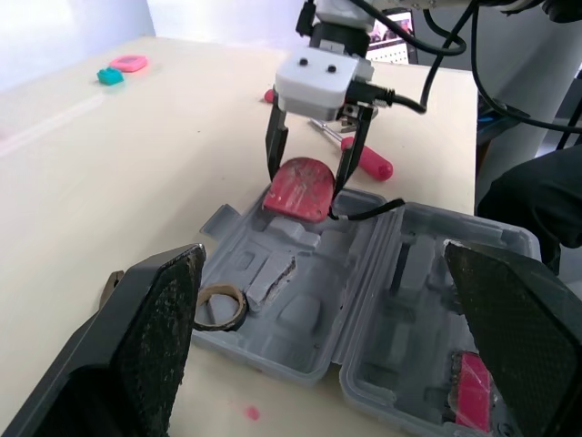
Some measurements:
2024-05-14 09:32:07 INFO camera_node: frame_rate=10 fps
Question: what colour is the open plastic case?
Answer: the case is grey.

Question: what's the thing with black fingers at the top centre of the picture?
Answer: it's a robot gripper with cables attached.

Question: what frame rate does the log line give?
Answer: 10 fps

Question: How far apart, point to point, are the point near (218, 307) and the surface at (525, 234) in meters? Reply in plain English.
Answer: roughly 0.252 meters

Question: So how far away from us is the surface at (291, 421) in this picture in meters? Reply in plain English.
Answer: 0.207 meters.

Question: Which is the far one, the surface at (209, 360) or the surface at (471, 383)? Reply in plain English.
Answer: I'd go with the surface at (209, 360).

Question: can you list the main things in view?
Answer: open plastic case, robot grippers, table, cables, a ring, small colourful items

